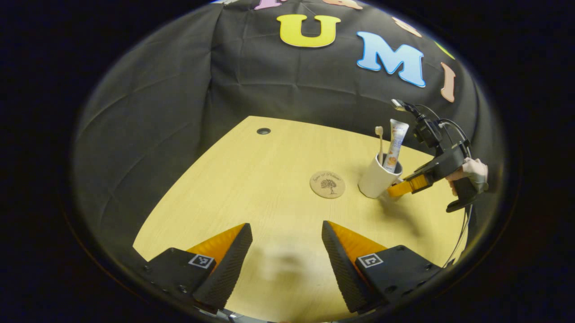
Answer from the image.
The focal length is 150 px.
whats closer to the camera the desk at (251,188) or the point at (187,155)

The desk at (251,188)

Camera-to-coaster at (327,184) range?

12.7 in

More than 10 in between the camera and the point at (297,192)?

Yes

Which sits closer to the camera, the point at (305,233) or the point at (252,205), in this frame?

The point at (305,233)

